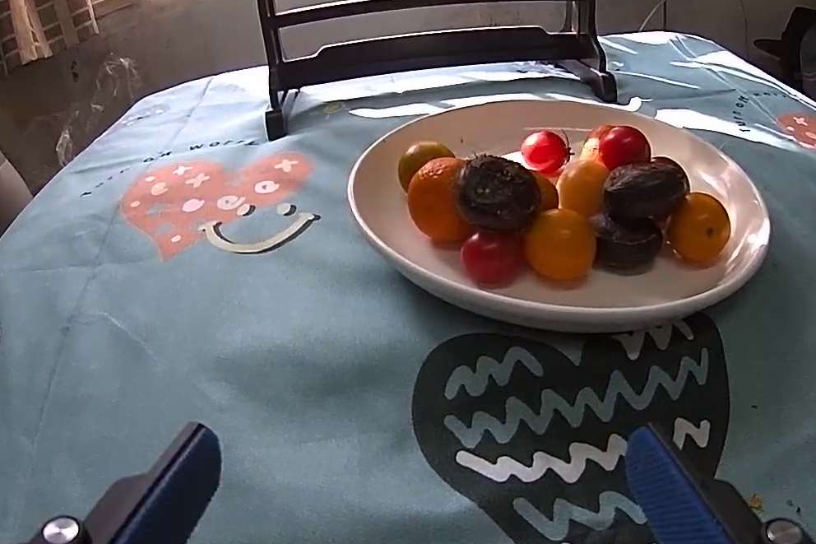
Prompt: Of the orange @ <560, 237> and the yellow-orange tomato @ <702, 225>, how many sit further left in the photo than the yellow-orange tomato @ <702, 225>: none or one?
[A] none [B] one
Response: [B] one

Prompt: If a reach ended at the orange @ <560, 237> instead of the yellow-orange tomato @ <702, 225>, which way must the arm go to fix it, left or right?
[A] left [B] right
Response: [B] right

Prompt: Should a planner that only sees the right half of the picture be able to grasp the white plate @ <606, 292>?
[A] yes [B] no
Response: [A] yes

